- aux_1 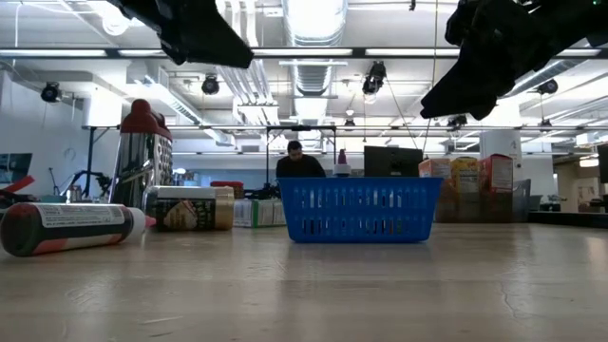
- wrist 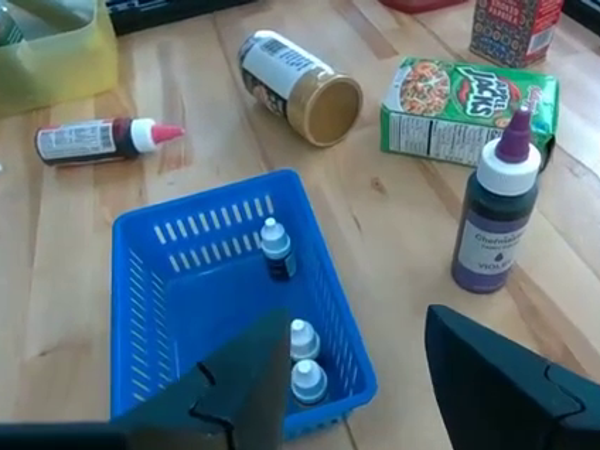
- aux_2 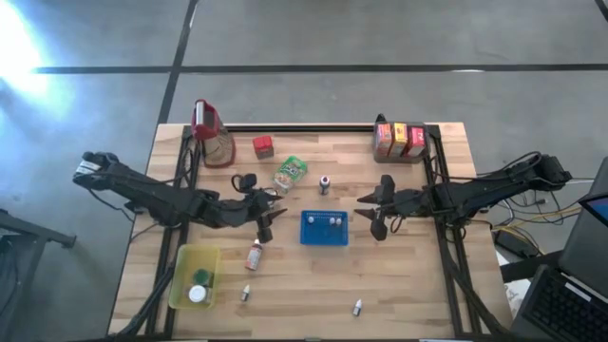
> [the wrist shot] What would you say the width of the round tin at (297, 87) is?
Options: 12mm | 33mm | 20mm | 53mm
53mm
